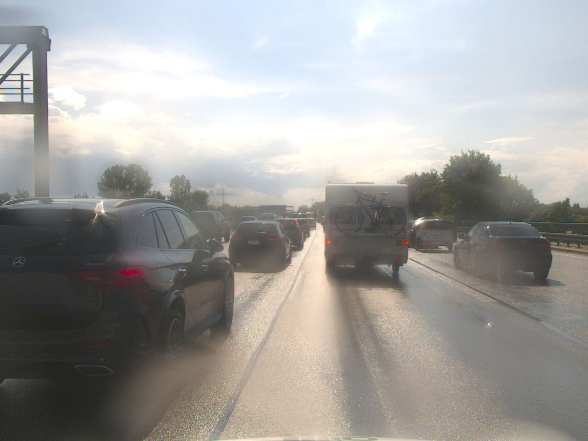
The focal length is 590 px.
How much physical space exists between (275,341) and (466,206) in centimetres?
6464

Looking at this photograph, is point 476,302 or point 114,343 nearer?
point 114,343

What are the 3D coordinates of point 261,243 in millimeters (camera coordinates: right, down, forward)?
(-971, 639, 17472)

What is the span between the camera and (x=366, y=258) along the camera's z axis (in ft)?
49.8

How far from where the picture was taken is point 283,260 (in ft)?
58.1

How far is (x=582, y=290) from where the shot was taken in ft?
41.2

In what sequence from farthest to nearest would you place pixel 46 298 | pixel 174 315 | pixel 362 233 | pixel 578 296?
pixel 362 233
pixel 578 296
pixel 174 315
pixel 46 298

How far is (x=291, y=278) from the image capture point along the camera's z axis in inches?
576

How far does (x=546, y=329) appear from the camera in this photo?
813 centimetres

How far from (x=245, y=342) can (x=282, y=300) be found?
12.4 ft

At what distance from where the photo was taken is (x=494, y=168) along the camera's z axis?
66830 mm

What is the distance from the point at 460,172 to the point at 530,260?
56.5 meters

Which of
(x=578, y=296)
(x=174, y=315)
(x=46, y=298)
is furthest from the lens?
(x=578, y=296)

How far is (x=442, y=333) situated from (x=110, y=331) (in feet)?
16.9

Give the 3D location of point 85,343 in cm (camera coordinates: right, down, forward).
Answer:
(-141, 80, 403)

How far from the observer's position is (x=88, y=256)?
4134mm

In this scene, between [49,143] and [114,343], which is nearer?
[114,343]

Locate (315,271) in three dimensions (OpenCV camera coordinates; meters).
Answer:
(0.62, 1.39, 17.13)

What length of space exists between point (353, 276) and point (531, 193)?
59265 millimetres

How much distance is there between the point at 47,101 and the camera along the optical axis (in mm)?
21629

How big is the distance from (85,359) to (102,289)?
1.50 feet

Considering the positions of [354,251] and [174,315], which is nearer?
[174,315]

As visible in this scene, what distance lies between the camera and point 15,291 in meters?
4.20
